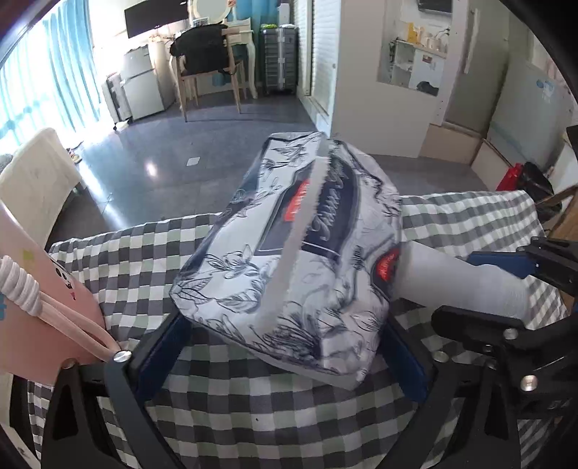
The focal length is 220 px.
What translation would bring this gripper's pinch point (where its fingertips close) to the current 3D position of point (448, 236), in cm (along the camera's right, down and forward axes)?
(13.0, -4.3, 0.7)

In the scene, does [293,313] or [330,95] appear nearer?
[293,313]

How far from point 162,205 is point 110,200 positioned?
1.439 feet

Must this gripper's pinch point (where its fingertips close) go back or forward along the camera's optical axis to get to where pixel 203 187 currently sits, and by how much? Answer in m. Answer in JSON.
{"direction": "forward", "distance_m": 0.841}

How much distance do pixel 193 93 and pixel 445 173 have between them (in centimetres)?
226.7

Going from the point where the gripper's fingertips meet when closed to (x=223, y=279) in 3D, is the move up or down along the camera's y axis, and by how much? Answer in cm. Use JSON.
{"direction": "up", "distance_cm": 2.3}

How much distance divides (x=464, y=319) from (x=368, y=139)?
119.4 centimetres

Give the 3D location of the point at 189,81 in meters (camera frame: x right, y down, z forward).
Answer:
(-0.886, -1.617, 1.584)

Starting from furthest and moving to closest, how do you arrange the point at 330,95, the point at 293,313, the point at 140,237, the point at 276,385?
the point at 330,95 → the point at 140,237 → the point at 276,385 → the point at 293,313

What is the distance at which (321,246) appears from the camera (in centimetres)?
8.0

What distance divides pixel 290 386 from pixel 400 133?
131.4cm

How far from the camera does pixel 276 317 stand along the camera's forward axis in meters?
0.07

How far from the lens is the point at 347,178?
0.314 feet

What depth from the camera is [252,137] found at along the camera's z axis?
121.4cm

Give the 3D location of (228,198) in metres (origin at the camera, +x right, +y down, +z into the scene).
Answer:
(-0.222, -0.208, 0.918)

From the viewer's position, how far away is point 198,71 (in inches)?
43.94

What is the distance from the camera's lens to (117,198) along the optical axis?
0.99 metres

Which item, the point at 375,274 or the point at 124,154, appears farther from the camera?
the point at 124,154

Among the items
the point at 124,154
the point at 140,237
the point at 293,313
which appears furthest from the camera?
the point at 124,154

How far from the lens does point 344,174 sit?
97mm

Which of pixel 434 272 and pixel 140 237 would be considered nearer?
pixel 434 272

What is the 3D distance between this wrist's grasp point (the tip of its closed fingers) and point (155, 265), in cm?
8.6

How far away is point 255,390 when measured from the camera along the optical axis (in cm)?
9.1

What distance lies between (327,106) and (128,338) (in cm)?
123.6

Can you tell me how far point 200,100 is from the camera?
1.77 meters

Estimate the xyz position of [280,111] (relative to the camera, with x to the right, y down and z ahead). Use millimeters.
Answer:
(-6, -1036, 1464)

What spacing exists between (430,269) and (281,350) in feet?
0.27
